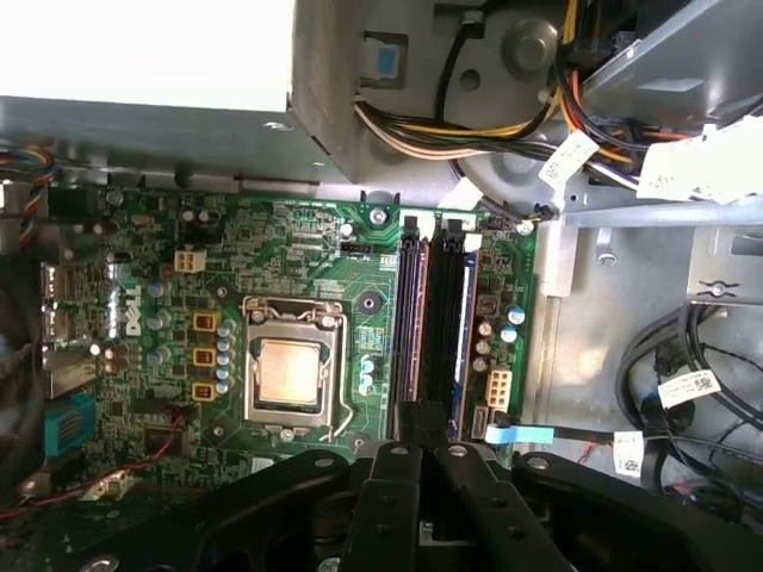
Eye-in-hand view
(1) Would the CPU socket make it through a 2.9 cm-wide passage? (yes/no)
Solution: no
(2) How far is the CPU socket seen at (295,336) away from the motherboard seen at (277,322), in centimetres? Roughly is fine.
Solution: That's roughly 1 cm.
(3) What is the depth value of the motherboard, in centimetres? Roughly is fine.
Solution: It's roughly 23 cm from the lens.
